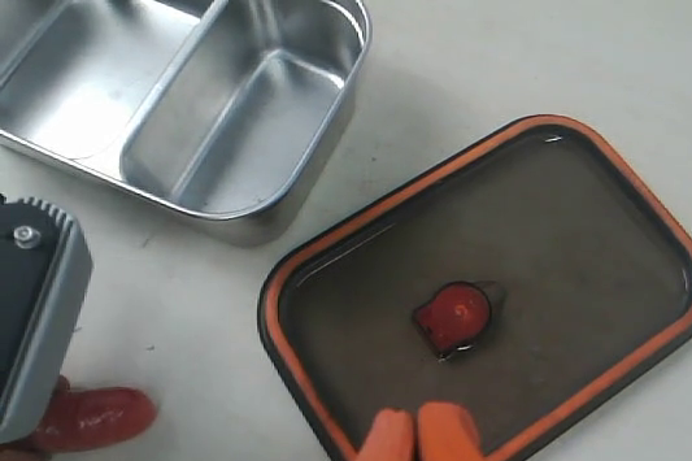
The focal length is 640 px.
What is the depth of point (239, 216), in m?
0.300
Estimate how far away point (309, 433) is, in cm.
32.4
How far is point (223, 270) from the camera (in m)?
0.350
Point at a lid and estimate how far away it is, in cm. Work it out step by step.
Pixel: (523, 278)
Opposite edges: (306, 417), (659, 204)
Apparent size = sqrt((659 - 306)^2 + (417 - 204)^2) = 412 px
True size: about 22.4 cm
Depth = focal length * true size / apparent size = 640 * 22.4 / 412 = 34.8 cm
